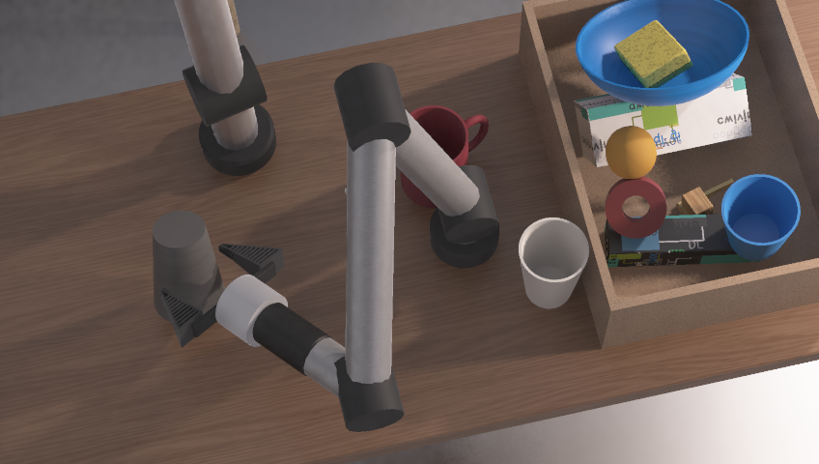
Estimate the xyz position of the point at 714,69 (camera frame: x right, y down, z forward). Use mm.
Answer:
(354, -189, 1947)

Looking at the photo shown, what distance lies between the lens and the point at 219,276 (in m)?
1.90

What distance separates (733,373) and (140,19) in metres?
1.40

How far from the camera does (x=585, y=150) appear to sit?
2.00 meters

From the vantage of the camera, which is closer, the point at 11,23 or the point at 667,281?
the point at 667,281

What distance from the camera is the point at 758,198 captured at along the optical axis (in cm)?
191.1

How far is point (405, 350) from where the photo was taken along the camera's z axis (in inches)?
75.99

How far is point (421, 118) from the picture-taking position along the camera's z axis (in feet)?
6.41

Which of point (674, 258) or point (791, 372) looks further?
point (791, 372)

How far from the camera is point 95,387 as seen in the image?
6.301 ft

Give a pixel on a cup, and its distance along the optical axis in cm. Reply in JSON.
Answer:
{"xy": [551, 260], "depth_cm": 195.2}

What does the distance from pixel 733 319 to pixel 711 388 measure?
27.74 inches

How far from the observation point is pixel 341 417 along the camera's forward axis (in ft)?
6.23

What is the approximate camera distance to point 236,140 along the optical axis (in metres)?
1.98

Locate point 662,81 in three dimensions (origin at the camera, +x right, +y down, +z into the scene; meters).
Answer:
(0.287, -0.171, 1.909)

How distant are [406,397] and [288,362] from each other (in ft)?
0.60

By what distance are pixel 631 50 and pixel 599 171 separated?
6.12 inches
